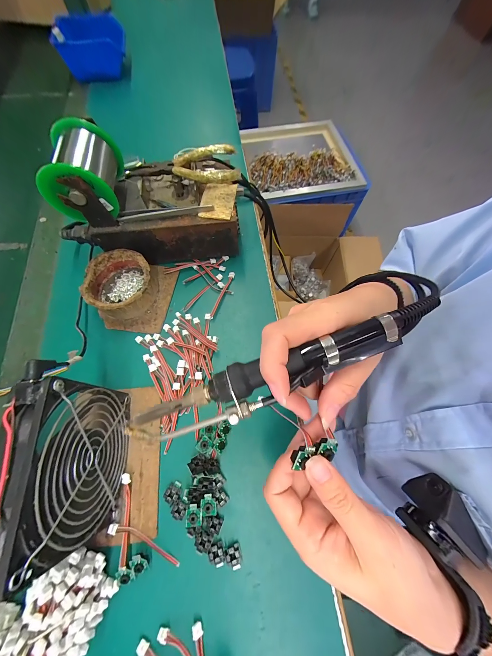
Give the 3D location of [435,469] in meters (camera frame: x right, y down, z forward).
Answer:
(0.155, 0.116, 0.193)

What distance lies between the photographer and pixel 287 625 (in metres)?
0.205

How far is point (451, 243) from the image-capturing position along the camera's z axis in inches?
9.57

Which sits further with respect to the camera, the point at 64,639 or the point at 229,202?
the point at 229,202

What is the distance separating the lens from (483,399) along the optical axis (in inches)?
7.05

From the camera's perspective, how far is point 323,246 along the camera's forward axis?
43.61 inches

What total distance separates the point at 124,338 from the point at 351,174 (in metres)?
1.088

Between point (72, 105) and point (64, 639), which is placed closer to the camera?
point (64, 639)

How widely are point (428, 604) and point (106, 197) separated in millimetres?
404

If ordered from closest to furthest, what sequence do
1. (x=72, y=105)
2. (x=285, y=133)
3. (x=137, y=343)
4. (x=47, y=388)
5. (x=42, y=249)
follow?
(x=47, y=388) < (x=137, y=343) < (x=42, y=249) < (x=72, y=105) < (x=285, y=133)

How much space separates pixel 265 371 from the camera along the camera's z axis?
133 millimetres

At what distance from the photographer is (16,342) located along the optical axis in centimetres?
30.3

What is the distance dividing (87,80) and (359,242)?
1.014m

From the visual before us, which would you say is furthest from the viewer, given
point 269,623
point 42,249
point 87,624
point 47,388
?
point 42,249

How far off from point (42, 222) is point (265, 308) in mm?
382

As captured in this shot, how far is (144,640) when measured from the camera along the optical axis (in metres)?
0.201

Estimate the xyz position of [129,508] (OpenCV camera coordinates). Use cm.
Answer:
(-11.6, 18.0, 23.5)

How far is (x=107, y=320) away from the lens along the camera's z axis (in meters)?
0.311

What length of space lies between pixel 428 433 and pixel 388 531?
103 mm

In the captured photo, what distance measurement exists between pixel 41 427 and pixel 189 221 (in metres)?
0.245

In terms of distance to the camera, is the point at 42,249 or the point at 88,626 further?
the point at 42,249

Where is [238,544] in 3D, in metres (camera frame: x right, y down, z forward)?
(-0.007, 0.206, 0.225)

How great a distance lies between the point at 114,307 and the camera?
0.279 meters
